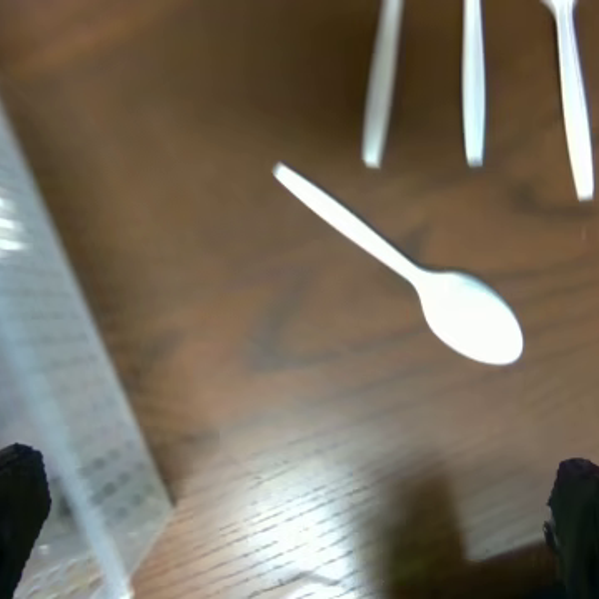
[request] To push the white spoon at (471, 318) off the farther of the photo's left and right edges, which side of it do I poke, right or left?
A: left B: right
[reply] B: right
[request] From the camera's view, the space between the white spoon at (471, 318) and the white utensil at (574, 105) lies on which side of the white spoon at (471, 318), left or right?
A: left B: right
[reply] B: right
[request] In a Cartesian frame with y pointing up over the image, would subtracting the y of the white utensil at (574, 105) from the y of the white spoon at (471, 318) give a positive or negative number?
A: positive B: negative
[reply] B: negative
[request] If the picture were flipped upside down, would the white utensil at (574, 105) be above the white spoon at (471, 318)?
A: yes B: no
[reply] B: no
